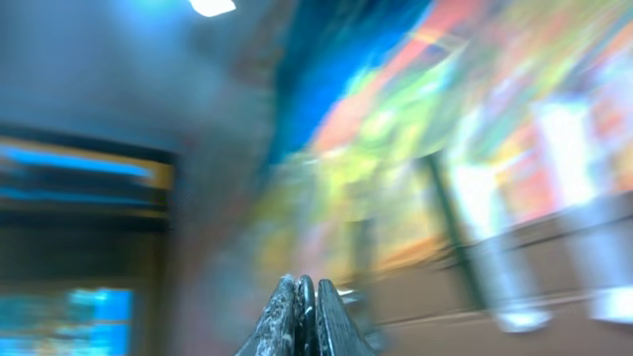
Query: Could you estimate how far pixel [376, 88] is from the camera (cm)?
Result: Somewhere near 57.8 centimeters.
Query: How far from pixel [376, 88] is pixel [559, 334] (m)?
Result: The distance is about 0.431 meters.
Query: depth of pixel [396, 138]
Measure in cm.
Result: About 52.3 centimeters from the camera.
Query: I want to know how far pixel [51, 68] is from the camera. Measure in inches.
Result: 37.8 inches, roughly.
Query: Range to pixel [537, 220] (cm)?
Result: Roughly 34.0 centimeters.
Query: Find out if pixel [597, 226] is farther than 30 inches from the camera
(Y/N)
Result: N
